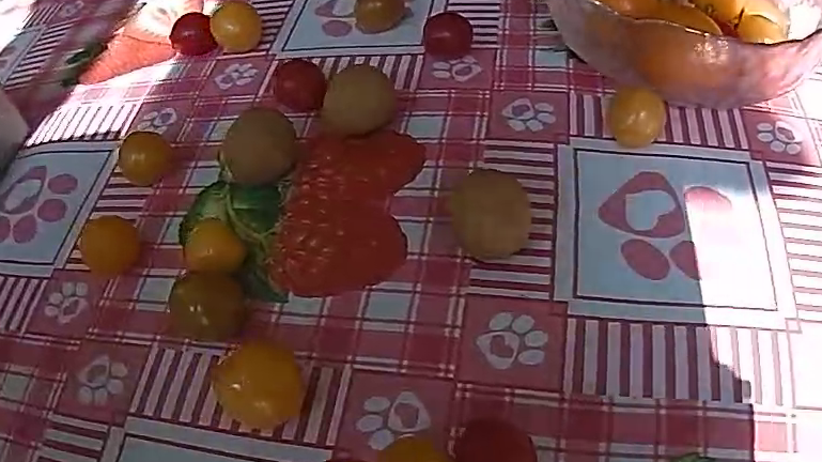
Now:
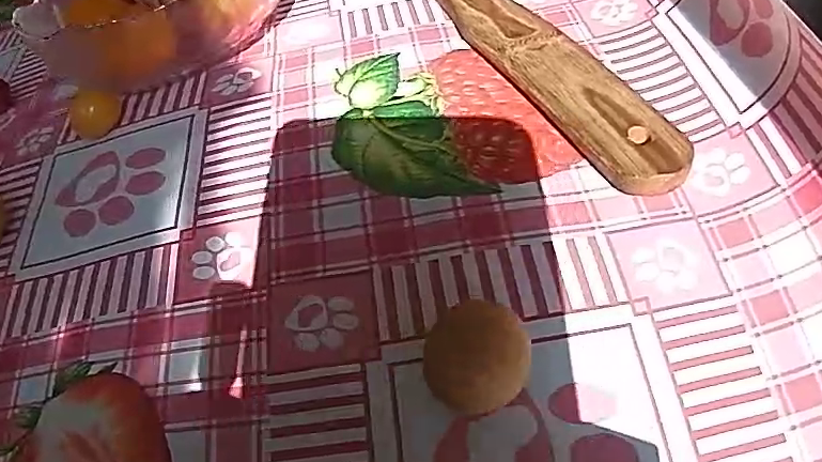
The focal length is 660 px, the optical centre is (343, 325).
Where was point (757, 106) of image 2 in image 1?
out of view
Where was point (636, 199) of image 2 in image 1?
out of view
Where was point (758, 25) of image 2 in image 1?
out of view
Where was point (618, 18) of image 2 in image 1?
out of view
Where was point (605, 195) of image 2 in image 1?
out of view
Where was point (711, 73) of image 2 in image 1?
out of view
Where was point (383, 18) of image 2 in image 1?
out of view
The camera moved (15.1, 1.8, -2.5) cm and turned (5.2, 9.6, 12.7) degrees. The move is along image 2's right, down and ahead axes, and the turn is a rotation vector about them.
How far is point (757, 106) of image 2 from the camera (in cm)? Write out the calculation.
In image 1: out of view, so can't triangulate
Depth: about 16.8 cm
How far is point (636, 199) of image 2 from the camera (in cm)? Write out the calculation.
In image 1: out of view, so can't triangulate
Depth: about 17.9 cm
